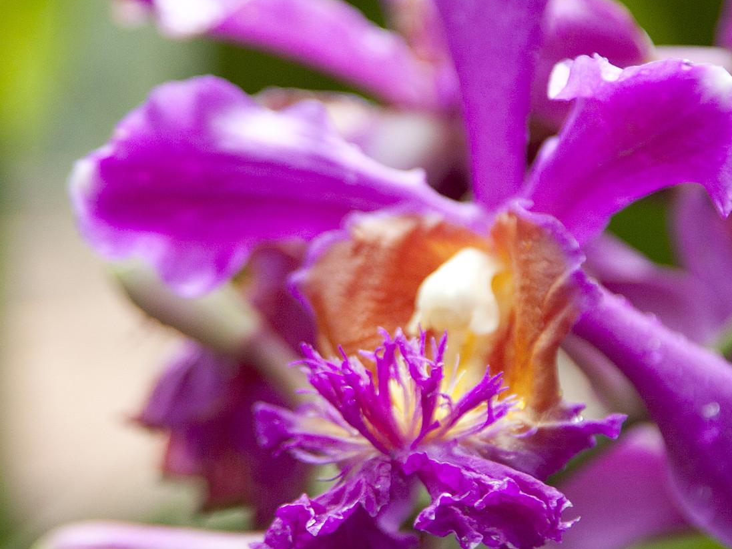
Determine the length of the magenta petal near [225, 182].
2.6 cm.
Planning a pinch grasp on the magenta petal near [225, 182]: how wide is it?
1.3 cm.
Estimate the camera's range to the magenta petal near [225, 182].
14.5 cm.
